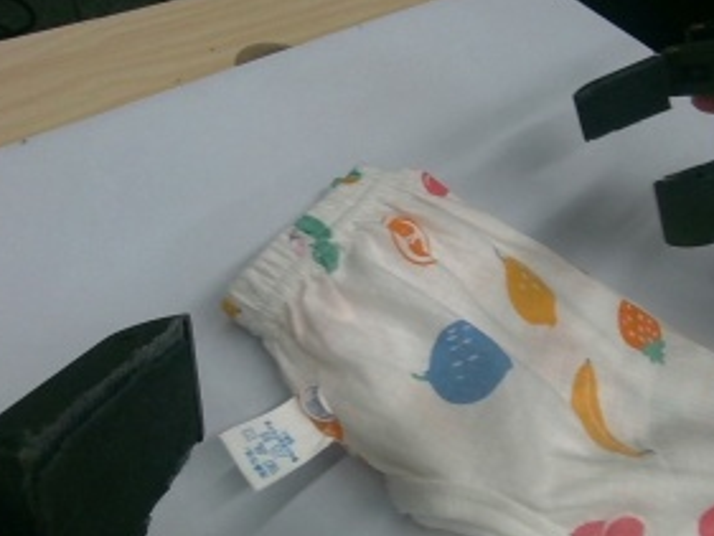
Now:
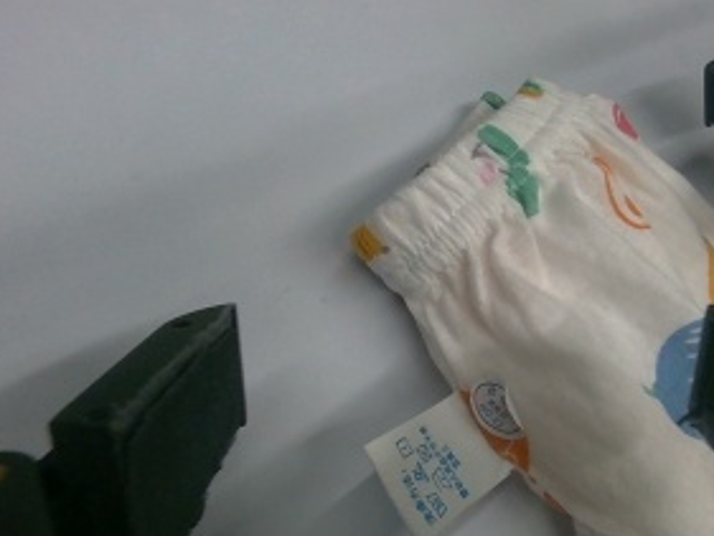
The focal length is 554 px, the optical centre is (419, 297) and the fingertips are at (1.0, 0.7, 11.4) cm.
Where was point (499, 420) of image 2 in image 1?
[319, 410]
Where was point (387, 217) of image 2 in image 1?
[236, 290]
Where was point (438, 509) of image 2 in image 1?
[271, 469]
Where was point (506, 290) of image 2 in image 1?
[311, 325]
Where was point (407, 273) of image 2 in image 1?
[257, 323]
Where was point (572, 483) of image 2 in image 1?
[371, 445]
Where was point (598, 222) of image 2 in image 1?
[377, 269]
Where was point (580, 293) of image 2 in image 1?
[376, 318]
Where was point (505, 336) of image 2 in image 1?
[316, 355]
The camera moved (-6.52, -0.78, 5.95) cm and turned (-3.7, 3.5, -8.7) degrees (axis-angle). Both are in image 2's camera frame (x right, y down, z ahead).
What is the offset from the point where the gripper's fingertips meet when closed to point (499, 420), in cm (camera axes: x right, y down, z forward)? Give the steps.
In image 1: (319, 410)
Lens distortion: small
With the camera's turn undone = (319, 410) rotated by (3.7, -3.5, 8.7) degrees = (272, 356)
Parallax in x = 272 − 499 = -227 px
Pixels from centre = 272 − 419 = -147 px
Depth = (focal length × move right − pixels from centre × move ahead) / parallax = (554 × (-6.52) − (-147) × 5.95) / (-227) = (-3612.08 − (-874.65)) / (-227) = -2737.43 / (-227) = 12.1 cm
Right of the camera = (x − centre x) × depth / focal length = (499 − 419) × 12.1 / 554 = 1.7 cm
Down from the camera = (y − centre y) × depth / focal length = (420 − 297) × 12.1 / 554 = 2.7 cm
Offset = (right, down, depth) − fingertips = (1.7, 2.7, 12.1) − (1.0, 0.7, 11.4) = (0.7, 2.0, 0.7) cm
Between the fingers? no
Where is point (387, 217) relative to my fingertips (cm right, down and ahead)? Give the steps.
In image 1: (236, 290)
Lens distortion: small
With the camera's turn undone = (236, 290) rotated by (3.7, -3.5, 8.7) degrees = (203, 223)
Parallax in x = 203 − 387 = -184 px
Pixels from centre = 203 − 419 = -216 px
Depth = (focal length × move right − pixels from centre × move ahead) / parallax = (554 × (-6.52) − (-216) × 5.95) / (-184) = (-3612.08 − (-1285.2)) / (-184) = -2326.88 / (-184) = 12.6 cm
Right of the camera = (x − centre x) × depth / focal length = (387 − 419) × 12.6 / 554 = -0.7 cm
Down from the camera = (y − centre y) × depth / focal length = (217 − 297) × 12.6 / 554 = -1.8 cm
Offset = (right, down, depth) − fingertips = (-0.7, -1.8, 12.6) − (1.0, 0.7, 11.4) = (-1.7, -2.5, 1.2) cm
Between the fingers? no
